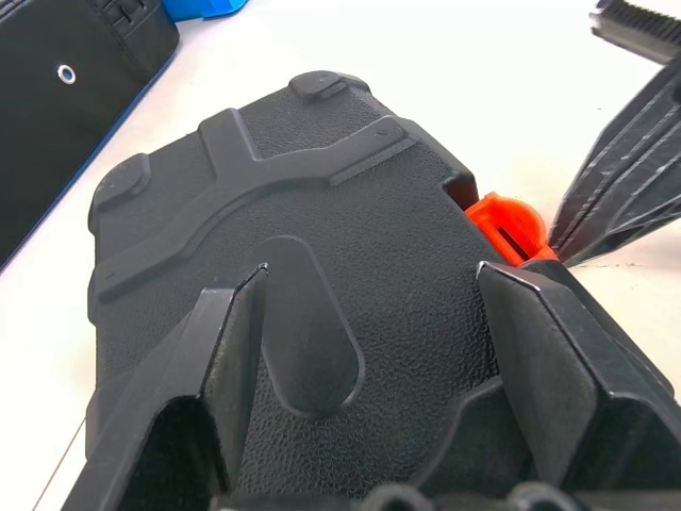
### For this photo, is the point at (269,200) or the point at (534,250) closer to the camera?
the point at (534,250)

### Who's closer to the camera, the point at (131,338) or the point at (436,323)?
the point at (436,323)

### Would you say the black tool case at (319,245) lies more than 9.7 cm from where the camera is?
yes

